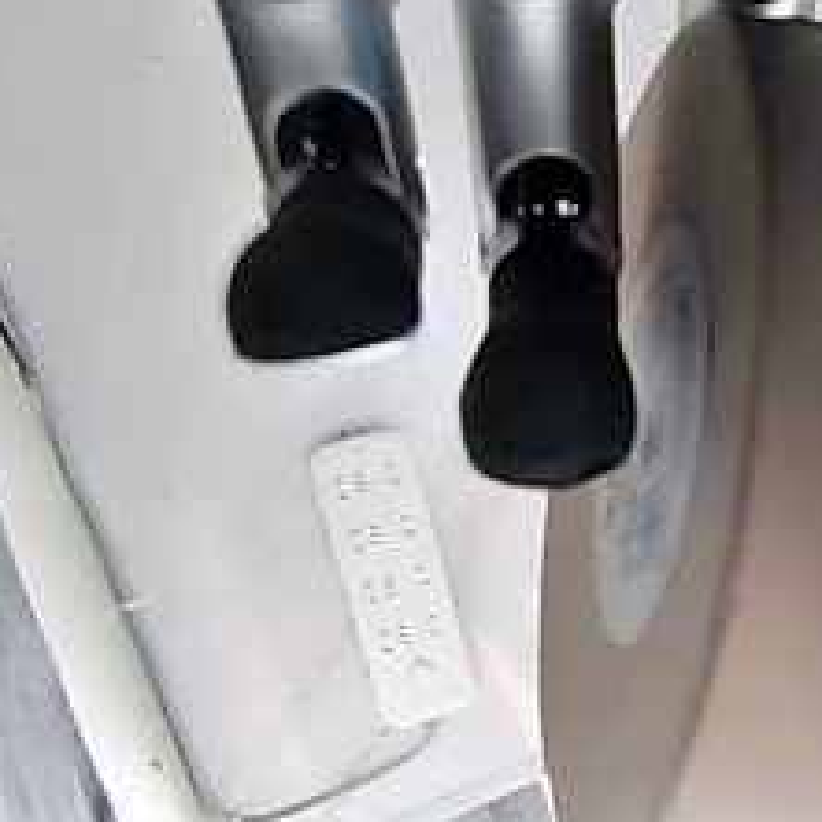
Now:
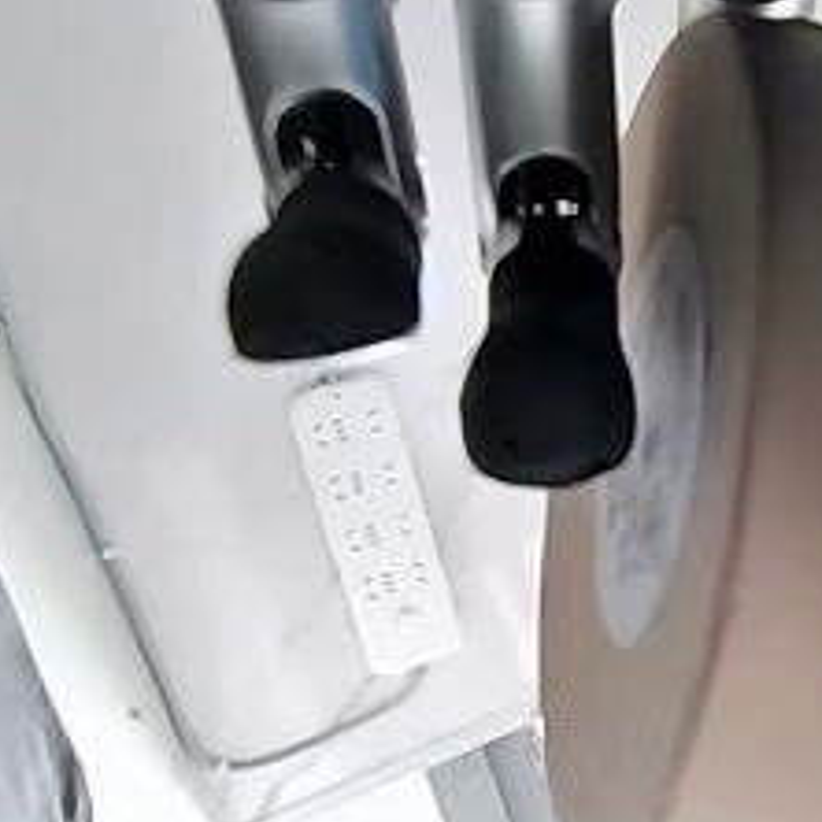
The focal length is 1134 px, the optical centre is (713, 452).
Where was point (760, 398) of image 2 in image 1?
moved
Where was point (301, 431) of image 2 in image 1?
[322, 483]
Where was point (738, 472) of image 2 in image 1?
moved
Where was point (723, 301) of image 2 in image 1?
on the gripper
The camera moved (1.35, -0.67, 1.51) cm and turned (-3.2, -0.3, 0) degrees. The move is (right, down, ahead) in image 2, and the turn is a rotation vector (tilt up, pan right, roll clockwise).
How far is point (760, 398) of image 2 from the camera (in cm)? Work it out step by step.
Same point in image 1: it moved, so can't triangulate
Estimated depth ~ 9.8 cm
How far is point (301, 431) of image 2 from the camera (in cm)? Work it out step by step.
Same point in image 1: (322, 483)
Lens distortion: small
Without the rotation = (322, 483) rotated by (3.2, 0.3, 0) degrees = (329, 420)
Parallax in x = 329 - 301 = 28 px
Pixels from centre = 329 - 713 = -384 px
Depth = (focal length * move right - pixels from centre * move ahead) / parallax = (1134 * 1.35 - (-384) * 1.51) / 28 = (1530.9 - (-579.84)) / 28 = 2110.74 / 28 = 75.4 cm
